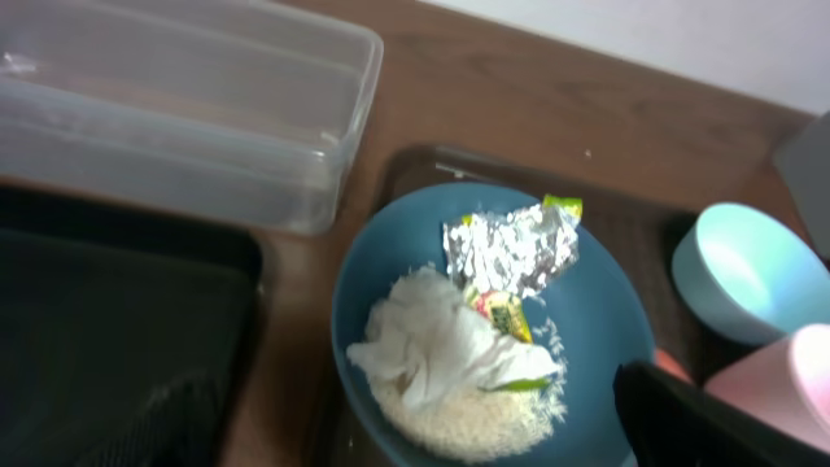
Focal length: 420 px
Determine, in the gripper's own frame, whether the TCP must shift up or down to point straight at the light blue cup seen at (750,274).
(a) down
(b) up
a
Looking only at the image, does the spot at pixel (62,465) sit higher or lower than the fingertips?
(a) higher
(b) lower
b
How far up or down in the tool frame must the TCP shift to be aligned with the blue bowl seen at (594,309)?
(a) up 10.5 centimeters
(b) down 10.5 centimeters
b
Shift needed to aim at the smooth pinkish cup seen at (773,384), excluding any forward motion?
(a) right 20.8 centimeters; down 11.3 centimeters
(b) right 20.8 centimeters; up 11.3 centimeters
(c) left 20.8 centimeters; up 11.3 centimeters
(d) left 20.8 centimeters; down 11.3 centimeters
a
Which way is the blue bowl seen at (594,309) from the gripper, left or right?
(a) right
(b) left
a
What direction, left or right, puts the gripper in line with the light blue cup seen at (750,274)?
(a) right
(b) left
a
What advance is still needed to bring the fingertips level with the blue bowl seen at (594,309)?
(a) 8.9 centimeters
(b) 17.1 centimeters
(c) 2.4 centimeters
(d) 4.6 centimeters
b
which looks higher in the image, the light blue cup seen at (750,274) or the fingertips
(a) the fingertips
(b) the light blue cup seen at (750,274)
b
